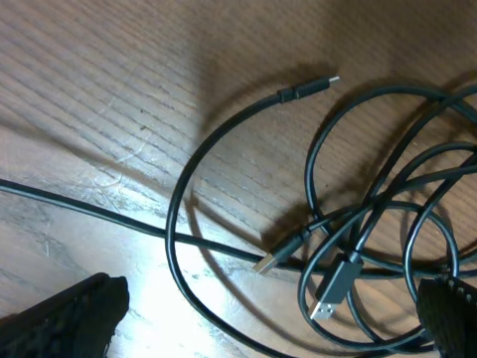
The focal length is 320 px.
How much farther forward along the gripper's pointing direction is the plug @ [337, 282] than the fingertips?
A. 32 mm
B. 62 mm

B

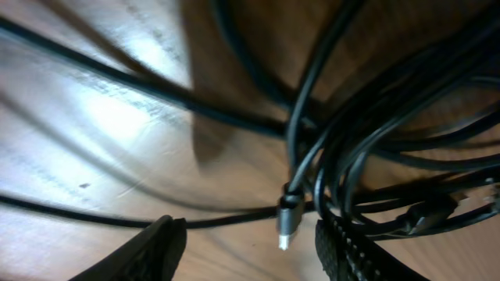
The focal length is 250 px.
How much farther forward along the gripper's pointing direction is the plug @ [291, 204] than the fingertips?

10 mm

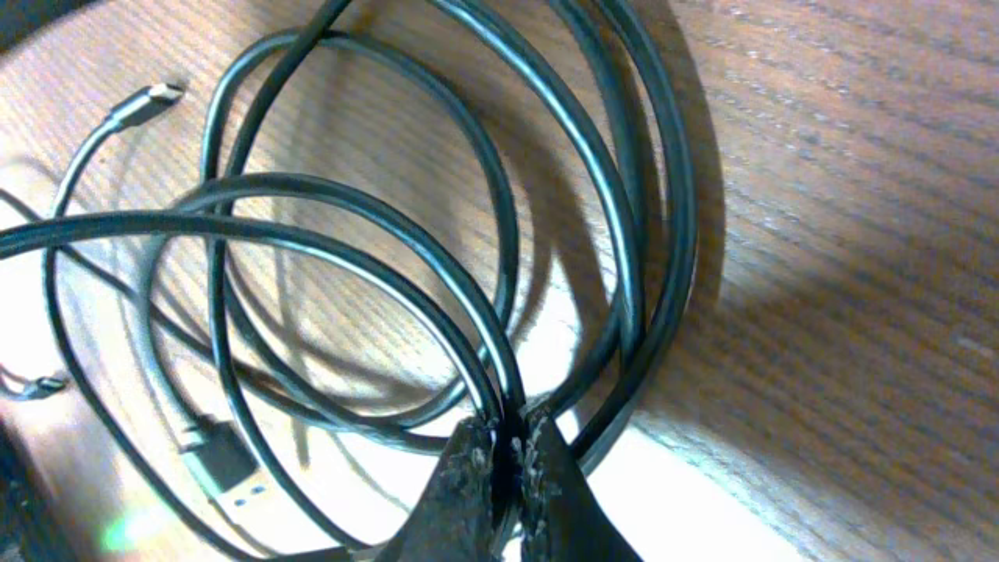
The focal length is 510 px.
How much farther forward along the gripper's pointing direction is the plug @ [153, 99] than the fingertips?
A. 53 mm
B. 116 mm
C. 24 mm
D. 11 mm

B

